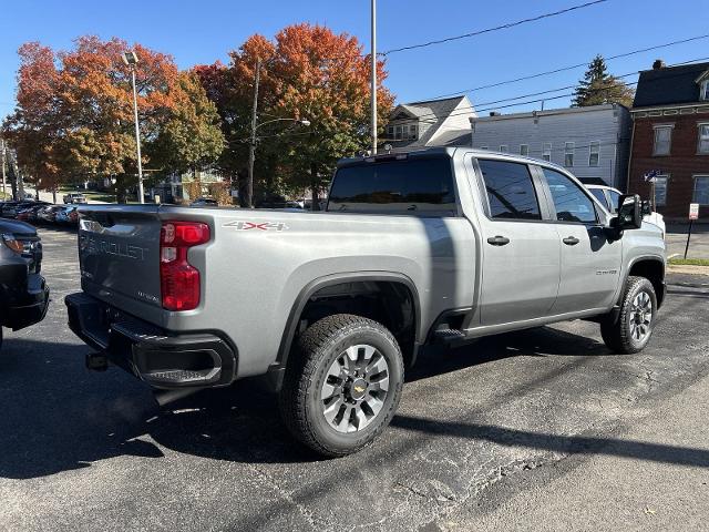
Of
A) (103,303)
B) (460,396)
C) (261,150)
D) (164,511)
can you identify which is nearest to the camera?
(164,511)

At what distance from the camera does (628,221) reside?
4844mm

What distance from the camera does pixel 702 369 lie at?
512cm

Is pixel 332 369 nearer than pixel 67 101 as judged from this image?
Yes

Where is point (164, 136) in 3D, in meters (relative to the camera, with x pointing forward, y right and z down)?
(34.91, -12.26, -8.33)

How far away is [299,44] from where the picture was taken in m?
36.6

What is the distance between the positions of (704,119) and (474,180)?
34.8 m

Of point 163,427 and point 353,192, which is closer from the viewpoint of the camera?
point 163,427

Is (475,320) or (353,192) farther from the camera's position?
(353,192)

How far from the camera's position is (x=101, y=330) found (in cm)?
359

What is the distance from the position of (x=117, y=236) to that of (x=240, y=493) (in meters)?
1.65

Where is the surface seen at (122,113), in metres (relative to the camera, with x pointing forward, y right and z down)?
(31.27, -13.41, -8.80)

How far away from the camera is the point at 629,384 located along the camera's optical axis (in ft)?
15.4

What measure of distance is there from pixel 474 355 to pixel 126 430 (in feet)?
11.0

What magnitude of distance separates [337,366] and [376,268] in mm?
643

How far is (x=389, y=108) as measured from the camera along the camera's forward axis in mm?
39344

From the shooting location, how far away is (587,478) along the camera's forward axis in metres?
3.12

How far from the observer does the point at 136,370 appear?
9.35 feet

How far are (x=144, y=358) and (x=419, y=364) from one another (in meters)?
3.04

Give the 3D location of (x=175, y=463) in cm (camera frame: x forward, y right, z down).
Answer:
(327, -108, 119)

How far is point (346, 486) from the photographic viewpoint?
3.01m

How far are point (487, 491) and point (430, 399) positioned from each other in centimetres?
137

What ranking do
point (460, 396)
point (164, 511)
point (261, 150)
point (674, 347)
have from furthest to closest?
point (261, 150) > point (674, 347) > point (460, 396) > point (164, 511)
